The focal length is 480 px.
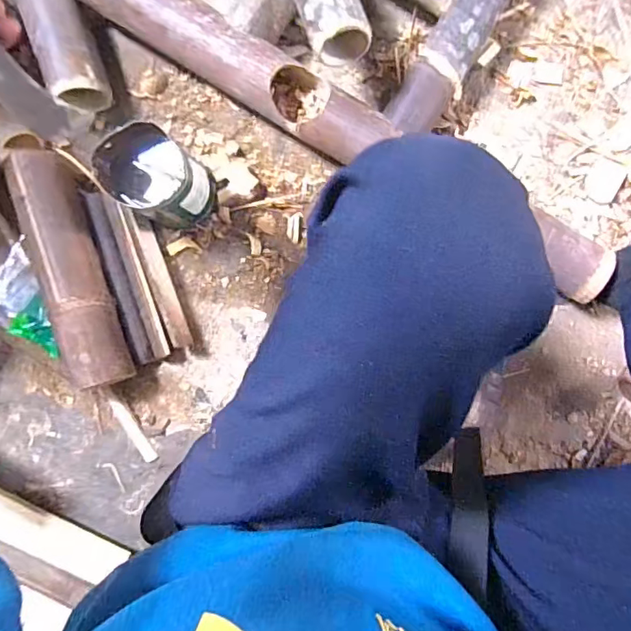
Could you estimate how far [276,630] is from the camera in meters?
0.235

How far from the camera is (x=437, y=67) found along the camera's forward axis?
58.8 centimetres

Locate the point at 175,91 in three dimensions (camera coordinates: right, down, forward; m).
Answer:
(-0.178, -0.307, 0.717)

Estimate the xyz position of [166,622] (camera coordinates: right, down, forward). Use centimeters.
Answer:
(-6.1, 13.4, 22.1)

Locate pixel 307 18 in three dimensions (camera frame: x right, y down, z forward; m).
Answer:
(0.001, -0.325, 0.545)

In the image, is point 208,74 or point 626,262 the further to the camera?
point 208,74

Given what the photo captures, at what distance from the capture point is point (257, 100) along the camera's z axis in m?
0.644

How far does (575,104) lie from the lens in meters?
0.629

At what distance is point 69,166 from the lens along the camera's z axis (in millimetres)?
694

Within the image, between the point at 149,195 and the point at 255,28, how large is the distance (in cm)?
24.5

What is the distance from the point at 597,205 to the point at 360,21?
0.395 metres

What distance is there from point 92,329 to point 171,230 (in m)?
0.166

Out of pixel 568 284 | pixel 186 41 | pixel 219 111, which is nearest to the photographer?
pixel 568 284

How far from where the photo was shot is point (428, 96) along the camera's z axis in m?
0.601

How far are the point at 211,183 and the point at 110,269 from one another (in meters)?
0.177

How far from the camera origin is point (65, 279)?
66.3 centimetres

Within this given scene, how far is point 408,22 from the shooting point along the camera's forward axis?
2.148 feet

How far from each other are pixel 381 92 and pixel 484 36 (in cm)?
15.3

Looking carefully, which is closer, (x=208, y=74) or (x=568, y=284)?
(x=568, y=284)

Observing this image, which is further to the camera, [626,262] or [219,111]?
[219,111]

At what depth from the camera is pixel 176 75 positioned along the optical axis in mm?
715

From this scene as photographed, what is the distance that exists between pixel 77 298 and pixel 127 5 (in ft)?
1.190

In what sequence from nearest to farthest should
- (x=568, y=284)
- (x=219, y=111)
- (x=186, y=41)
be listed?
(x=568, y=284) < (x=186, y=41) < (x=219, y=111)
